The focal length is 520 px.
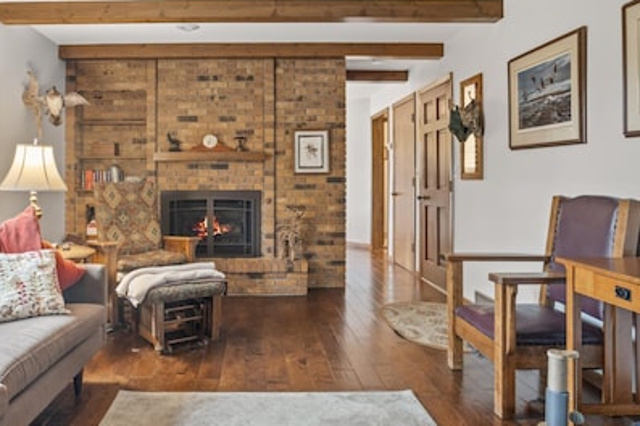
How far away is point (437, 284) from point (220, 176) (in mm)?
2518

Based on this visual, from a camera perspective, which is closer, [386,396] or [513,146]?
[386,396]

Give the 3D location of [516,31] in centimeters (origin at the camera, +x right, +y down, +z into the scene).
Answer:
(139, -131, 398)

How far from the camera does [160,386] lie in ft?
8.81

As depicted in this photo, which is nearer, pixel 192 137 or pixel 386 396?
pixel 386 396

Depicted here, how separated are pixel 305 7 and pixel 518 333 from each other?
2.68 m

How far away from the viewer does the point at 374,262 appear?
735 cm

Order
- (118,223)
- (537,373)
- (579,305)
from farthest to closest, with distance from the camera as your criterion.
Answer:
(118,223), (537,373), (579,305)

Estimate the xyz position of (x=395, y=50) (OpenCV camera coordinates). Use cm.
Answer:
(72, -159, 526)

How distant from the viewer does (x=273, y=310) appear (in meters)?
4.55

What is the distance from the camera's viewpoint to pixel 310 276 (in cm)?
551

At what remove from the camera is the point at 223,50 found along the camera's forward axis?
16.5 feet

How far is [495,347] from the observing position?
8.58 feet

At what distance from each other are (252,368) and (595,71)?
2.54m

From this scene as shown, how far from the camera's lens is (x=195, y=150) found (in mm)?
5134

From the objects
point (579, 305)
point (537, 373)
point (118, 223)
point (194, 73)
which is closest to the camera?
point (579, 305)

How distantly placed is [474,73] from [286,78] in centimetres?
179

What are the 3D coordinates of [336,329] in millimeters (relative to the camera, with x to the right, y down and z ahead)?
(100, 865, 3942)

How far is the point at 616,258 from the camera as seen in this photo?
2.53 m

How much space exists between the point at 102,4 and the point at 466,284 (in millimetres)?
3861

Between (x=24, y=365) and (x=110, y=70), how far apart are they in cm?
404

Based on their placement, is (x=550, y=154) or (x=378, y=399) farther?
(x=550, y=154)

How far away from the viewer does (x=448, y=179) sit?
17.7 ft
